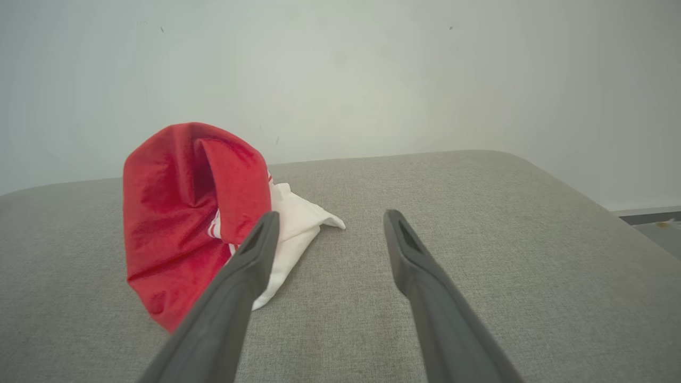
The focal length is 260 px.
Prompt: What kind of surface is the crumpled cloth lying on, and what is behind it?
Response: It is lying on a grey surface with a plain whitish wall behind it.

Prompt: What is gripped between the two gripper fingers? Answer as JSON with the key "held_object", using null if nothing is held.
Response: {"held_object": null}

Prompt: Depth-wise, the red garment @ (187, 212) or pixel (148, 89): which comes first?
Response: The red garment @ (187, 212).

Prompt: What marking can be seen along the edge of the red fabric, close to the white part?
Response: There are thin white stripes on the red fabric.

